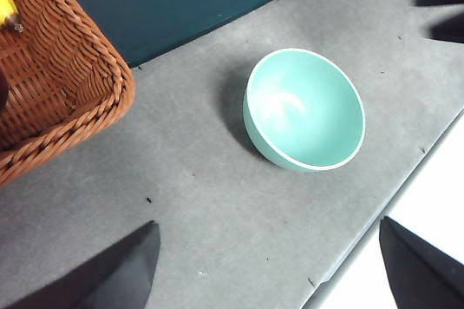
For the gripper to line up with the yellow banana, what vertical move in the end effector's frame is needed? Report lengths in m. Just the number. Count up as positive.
0.051

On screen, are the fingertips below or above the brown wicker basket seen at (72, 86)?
below

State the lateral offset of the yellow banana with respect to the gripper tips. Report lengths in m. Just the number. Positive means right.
-0.193

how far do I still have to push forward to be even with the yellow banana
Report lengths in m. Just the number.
0.189

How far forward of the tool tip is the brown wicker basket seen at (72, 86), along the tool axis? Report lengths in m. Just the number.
0.199

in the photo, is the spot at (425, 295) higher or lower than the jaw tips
lower

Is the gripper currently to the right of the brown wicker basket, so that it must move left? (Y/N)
Y

